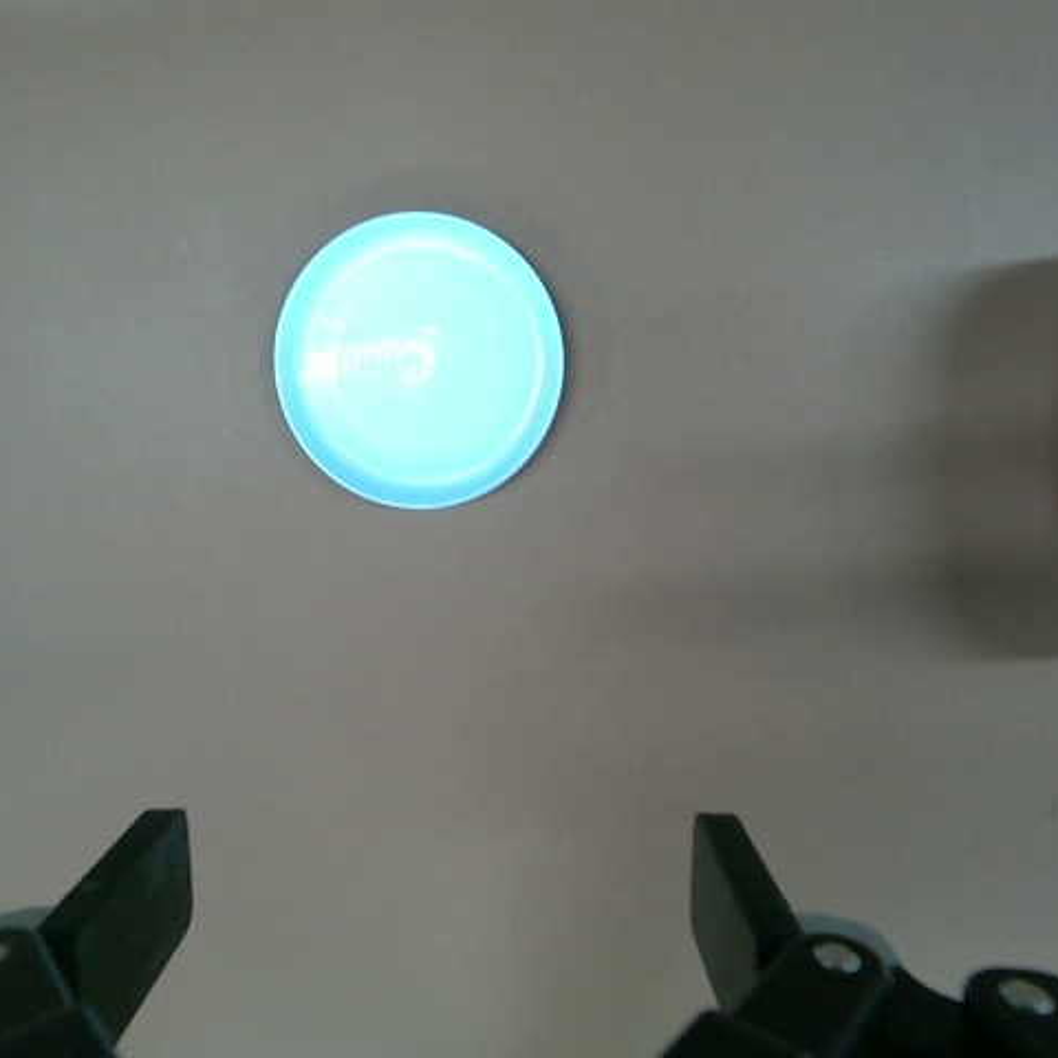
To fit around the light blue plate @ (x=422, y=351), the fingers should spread 184 millimeters.
